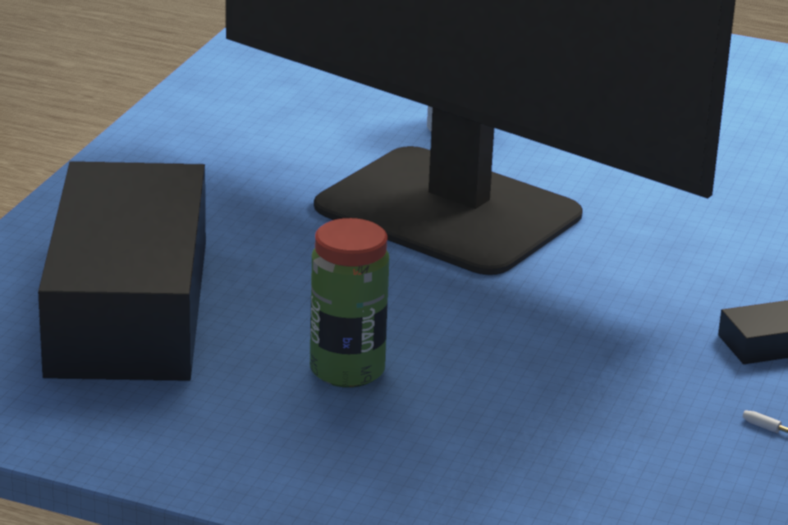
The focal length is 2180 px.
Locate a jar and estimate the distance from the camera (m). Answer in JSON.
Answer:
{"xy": [349, 303], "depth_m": 1.757}

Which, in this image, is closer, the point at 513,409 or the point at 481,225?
the point at 513,409

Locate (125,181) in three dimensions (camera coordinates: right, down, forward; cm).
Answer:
(-23.9, -7.2, 193.2)

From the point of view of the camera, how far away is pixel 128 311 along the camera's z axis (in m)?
1.769

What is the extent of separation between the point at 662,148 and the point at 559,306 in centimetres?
16.8

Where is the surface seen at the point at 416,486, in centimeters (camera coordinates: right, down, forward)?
(1.7, 17.3, 168.3)

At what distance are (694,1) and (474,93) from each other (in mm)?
260

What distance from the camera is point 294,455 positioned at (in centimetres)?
171.4

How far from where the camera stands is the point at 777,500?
168.3 cm

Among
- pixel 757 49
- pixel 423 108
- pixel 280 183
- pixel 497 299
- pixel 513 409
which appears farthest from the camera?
pixel 757 49

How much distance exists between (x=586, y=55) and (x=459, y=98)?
15.3cm

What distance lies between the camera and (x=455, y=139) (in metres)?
2.051

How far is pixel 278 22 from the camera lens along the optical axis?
211.3cm

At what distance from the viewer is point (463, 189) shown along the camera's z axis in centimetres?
206.9

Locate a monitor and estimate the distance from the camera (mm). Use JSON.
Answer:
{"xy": [516, 82], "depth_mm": 1969}

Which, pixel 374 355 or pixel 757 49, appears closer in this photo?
pixel 374 355

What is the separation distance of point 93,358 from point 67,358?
0.071 feet

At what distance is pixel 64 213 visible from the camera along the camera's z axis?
1876 millimetres

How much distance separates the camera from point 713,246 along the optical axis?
80.37 inches
